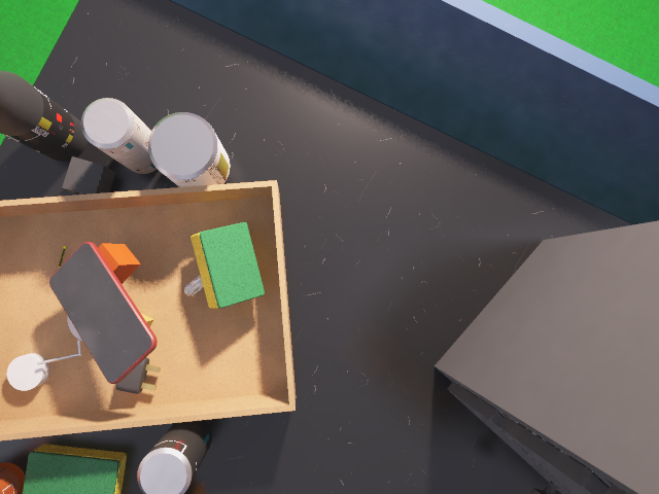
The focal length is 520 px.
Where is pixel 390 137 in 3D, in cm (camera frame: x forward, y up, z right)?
(68.4, 14.4, 8.0)

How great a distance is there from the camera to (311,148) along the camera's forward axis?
0.68 m

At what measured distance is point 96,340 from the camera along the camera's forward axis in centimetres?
56.0

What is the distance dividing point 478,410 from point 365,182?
308 millimetres

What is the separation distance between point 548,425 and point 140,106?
583 millimetres

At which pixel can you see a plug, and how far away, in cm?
(138, 379), 61.7 cm

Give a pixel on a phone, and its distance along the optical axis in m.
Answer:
[102,313], 0.561 m

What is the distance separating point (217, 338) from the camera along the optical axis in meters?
0.65

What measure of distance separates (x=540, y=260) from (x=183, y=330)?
1.472ft

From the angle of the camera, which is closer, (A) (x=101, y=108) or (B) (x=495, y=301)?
(A) (x=101, y=108)

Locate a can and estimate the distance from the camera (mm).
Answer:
(175, 458), 512 mm

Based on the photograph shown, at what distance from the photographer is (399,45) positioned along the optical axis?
69.2cm

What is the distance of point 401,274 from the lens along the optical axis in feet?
2.21

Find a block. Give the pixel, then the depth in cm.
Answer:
(88, 177), 61.7 cm

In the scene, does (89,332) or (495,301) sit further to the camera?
(495,301)

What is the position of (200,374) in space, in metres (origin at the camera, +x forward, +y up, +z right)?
(0.646, -0.158, -0.160)

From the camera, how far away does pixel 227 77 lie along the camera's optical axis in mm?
675

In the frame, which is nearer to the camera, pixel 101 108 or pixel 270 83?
pixel 101 108

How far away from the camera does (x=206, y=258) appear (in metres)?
0.59

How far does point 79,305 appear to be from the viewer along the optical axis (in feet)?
1.88

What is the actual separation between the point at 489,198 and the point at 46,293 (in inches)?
22.61
